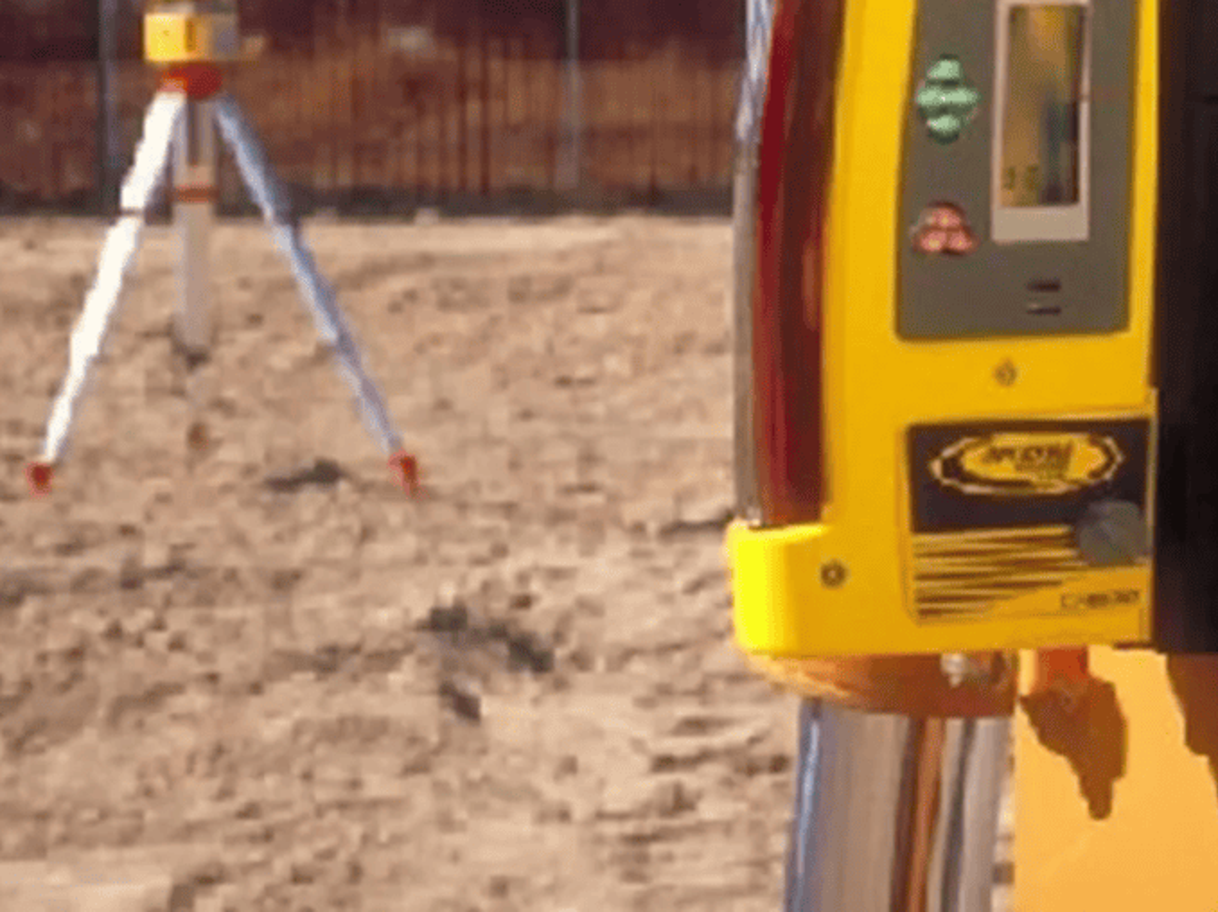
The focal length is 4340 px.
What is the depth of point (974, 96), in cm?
94.5
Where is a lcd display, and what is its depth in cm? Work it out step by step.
Position in the image: (1041, 121)
Endpoints: (1039, 237), (1044, 0)
Size in the image = √((1044 - 1039)² + (237 - 0)²) = 237 px
Physical size ≈ 5.2 cm
Depth = focal length × physical size / size in the image = 4340 × 5.2 / 237 = 95.2 cm
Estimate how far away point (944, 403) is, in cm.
94.5
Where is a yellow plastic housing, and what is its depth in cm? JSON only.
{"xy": [960, 376], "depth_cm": 94.7}
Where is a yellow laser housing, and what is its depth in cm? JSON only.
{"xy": [1008, 268], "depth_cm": 95.1}
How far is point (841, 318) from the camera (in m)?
0.933
